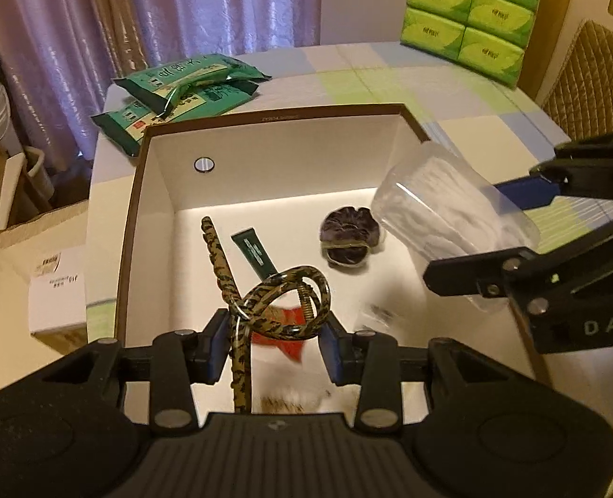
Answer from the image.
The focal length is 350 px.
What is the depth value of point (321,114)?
In this image, the depth of point (321,114) is roughly 0.30 m.
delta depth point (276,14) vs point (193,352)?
The range offset of point (276,14) beyond point (193,352) is 1.14 m.
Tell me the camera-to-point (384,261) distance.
Measured from the camera, point (384,261) is 0.34 m away.
